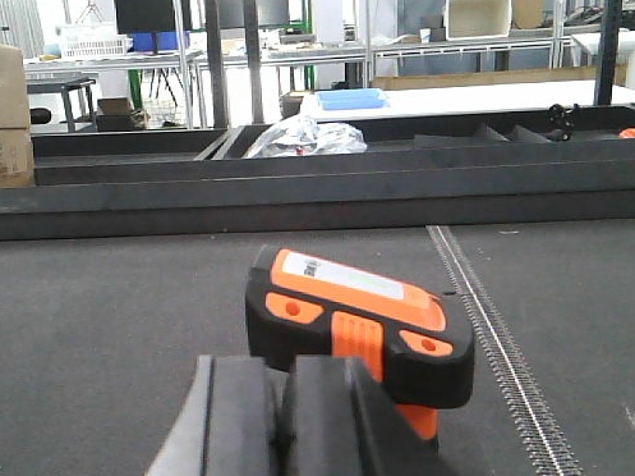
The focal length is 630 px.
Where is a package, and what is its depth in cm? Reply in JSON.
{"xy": [298, 136], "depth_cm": 159.1}
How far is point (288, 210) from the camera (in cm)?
87.2
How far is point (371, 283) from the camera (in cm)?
28.7
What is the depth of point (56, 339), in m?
0.628
